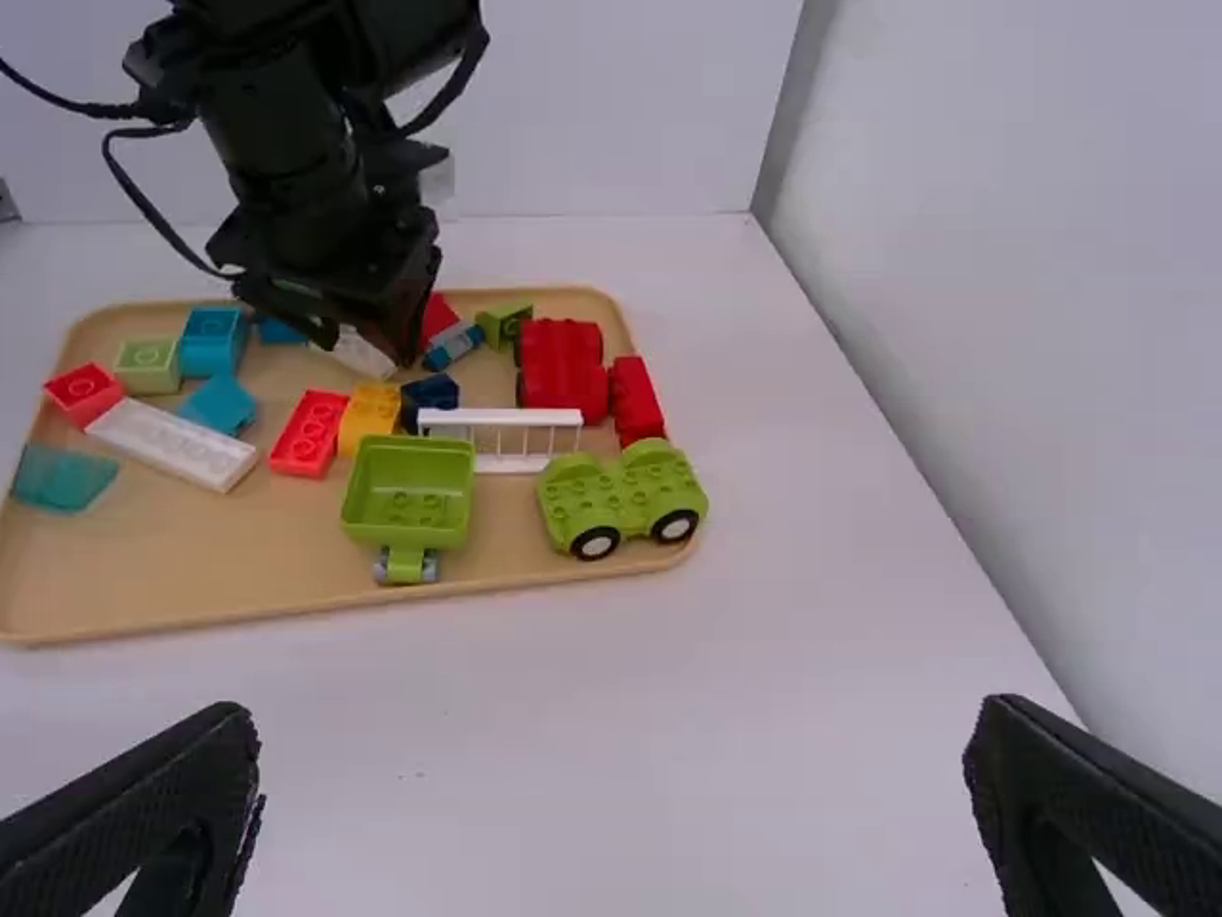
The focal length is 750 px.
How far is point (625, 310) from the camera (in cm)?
60.3
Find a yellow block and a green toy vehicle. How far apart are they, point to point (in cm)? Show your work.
Yellow block: pixel (371, 415), depth ≈ 45.7 cm
Green toy vehicle: pixel (596, 505), depth ≈ 43.0 cm
Difference across the image ≈ 14.8 cm
Depth difference = 45.7 - 43.0 = 2.7 cm
Total distance = √(difference across the image² + depth difference²) = √(14.8² + 2.7²) = 15.0 cm
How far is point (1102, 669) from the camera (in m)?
0.42
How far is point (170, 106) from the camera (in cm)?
29.4
